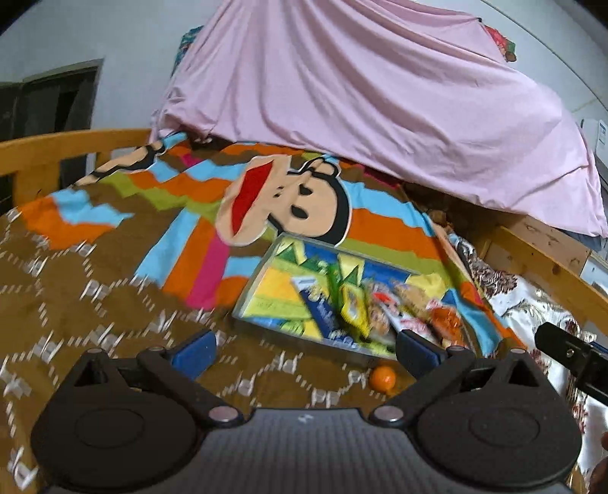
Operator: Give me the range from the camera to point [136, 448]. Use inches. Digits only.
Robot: 1.6
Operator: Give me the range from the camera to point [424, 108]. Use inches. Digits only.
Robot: 26.0
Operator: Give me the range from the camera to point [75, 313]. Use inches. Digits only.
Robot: 8.8
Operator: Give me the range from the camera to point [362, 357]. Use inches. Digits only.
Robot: 13.4
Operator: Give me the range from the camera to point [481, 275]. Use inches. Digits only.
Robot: 23.7
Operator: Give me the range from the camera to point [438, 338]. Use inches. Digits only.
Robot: 15.3
